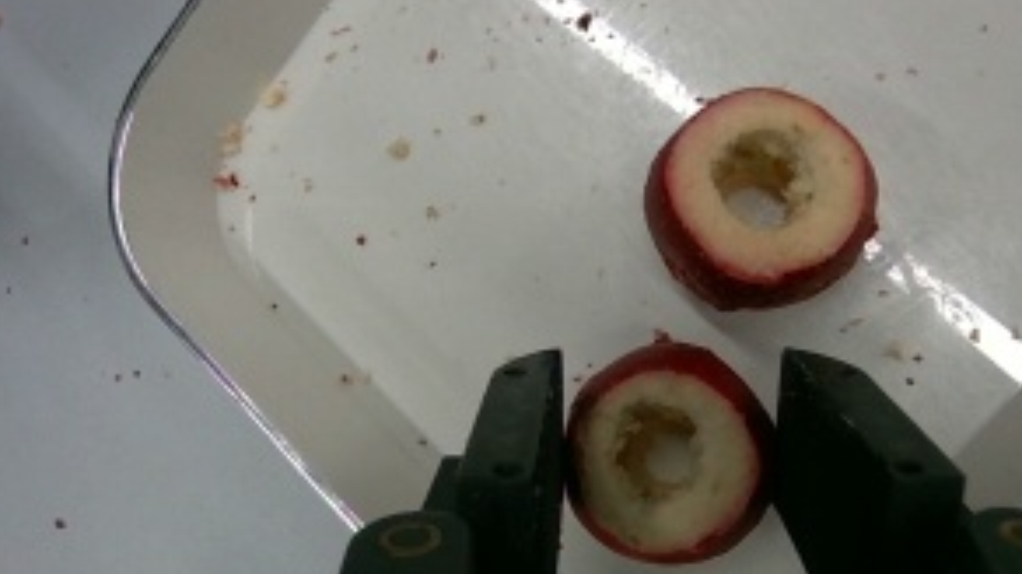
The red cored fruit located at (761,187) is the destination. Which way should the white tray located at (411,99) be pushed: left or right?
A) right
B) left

A) right

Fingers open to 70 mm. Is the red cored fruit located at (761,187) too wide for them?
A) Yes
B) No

B) No

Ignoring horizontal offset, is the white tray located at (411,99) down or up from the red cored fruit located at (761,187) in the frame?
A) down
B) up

B) up

